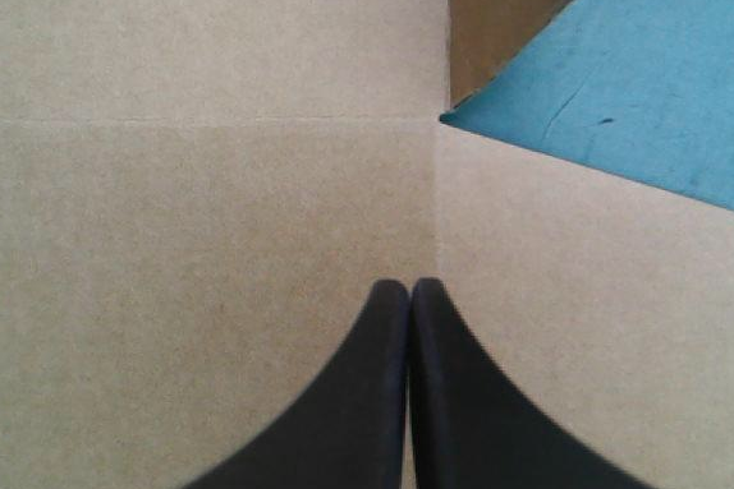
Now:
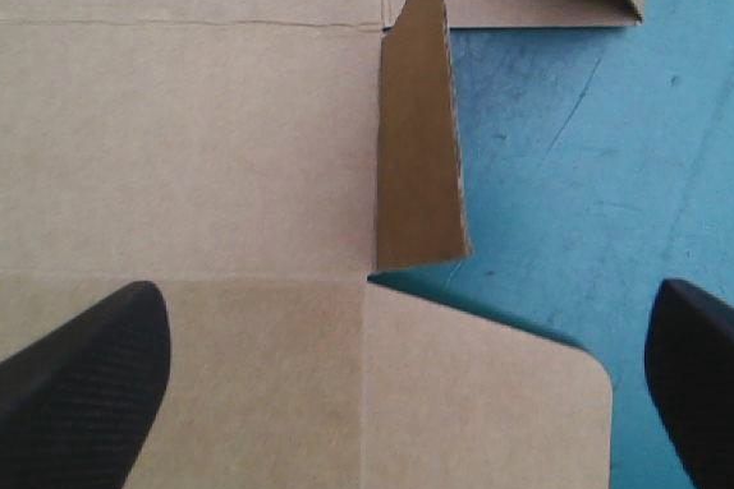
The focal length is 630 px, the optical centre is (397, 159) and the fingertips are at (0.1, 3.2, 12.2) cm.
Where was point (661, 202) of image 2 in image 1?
out of view
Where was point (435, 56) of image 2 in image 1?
out of view
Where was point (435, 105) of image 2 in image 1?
out of view
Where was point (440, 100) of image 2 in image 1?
out of view
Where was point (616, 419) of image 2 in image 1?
out of view
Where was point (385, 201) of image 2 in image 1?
[462, 1]
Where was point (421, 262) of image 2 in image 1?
[518, 46]
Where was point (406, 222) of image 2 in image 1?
[495, 5]
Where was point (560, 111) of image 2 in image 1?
out of view
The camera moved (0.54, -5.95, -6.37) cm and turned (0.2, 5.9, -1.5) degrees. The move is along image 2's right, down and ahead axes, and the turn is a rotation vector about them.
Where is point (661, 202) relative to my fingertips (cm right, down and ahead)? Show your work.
Match in image 1: out of view, so can't triangulate
Estimated depth ≈ 25.8 cm
Right of the camera = (x - centre x) · depth / focal length = (661 - 397) · 25.8 / 630 = 10.8 cm
Down from the camera = (y - centre y) · depth / focal length = (202 - 159) · 25.8 / 630 = 1.8 cm
Offset = (right, down, depth) - fingertips = (10.8, 1.8, 25.8) - (0.1, 3.2, 12.2) = (10.7, -1.4, 13.6) cm
Would closing now pinch that exact spot? no
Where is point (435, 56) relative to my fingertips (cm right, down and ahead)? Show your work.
Match in image 1: out of view, so can't triangulate
Estimated depth ≈ 19.0 cm
Right of the camera = (x - centre x) · depth / focal length = (435 - 397) · 19.0 / 630 = 1.1 cm
Down from the camera = (y - centre y) · depth / focal length = (56 - 159) · 19.0 / 630 = -3.1 cm
Offset = (right, down, depth) - fingertips = (1.1, -3.1, 19.0) - (0.1, 3.2, 12.2) = (1.0, -6.3, 6.8) cm
Would closing now pinch that exact spot? no
